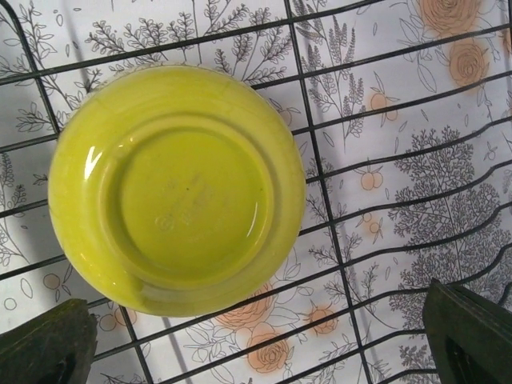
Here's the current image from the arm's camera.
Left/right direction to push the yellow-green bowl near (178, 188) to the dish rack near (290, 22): right.
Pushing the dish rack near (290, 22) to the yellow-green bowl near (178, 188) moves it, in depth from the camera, closer
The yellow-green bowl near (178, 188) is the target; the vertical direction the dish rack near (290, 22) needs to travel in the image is down.
